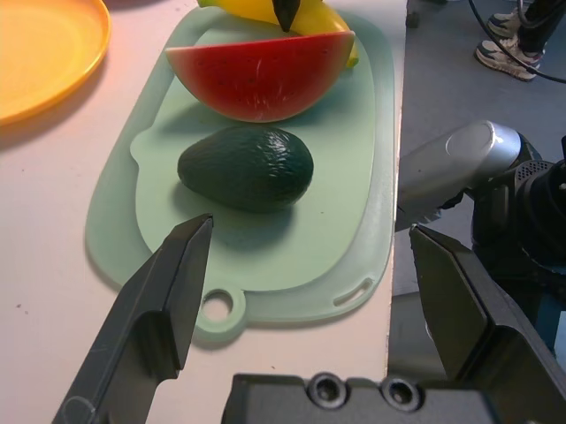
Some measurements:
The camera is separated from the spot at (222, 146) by 0.216 m.
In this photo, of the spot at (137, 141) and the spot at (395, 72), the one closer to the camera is the spot at (137, 141).
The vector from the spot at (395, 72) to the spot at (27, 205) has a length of 0.338 m.
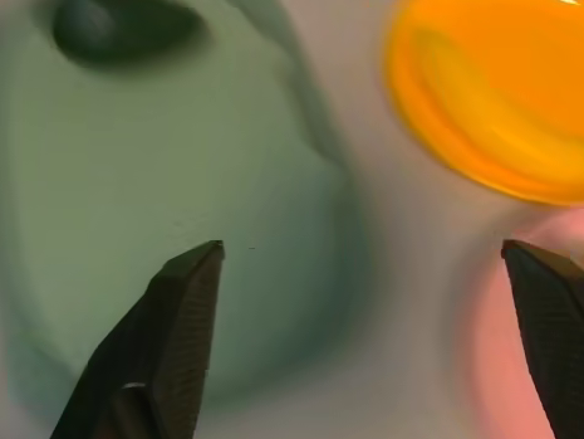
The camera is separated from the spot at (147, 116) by 0.317 m.
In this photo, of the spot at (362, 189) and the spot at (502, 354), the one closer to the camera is the spot at (502, 354).
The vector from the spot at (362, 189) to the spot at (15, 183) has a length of 0.206 m.
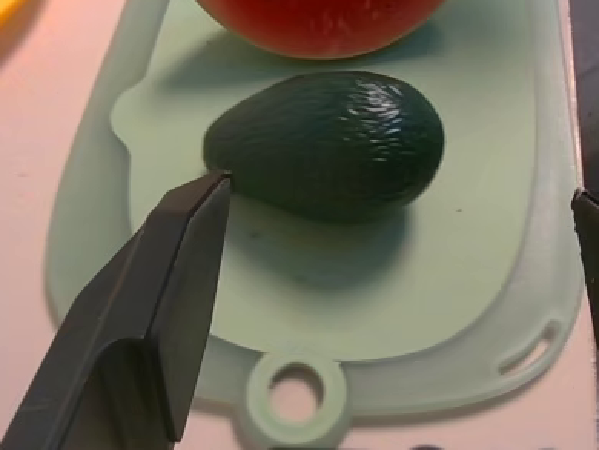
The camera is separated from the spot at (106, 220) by 0.267 m.
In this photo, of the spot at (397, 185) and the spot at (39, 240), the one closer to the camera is the spot at (397, 185).
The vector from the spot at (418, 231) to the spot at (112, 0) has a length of 0.199 m.
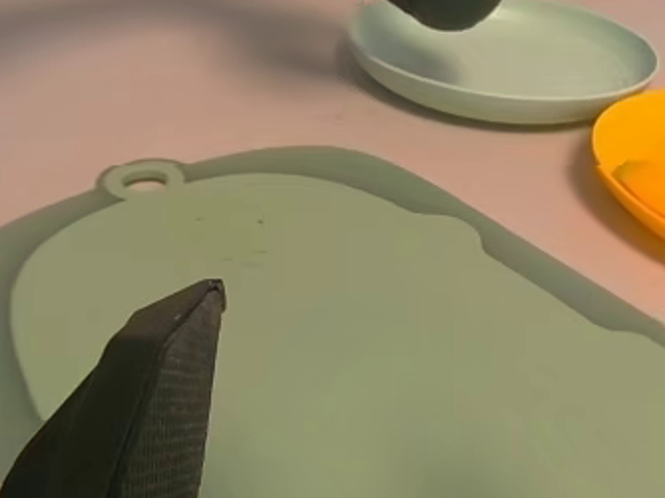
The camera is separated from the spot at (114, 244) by 0.327 m.
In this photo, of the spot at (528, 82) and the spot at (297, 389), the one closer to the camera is the spot at (297, 389).
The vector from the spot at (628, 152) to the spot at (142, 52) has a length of 0.294 m.
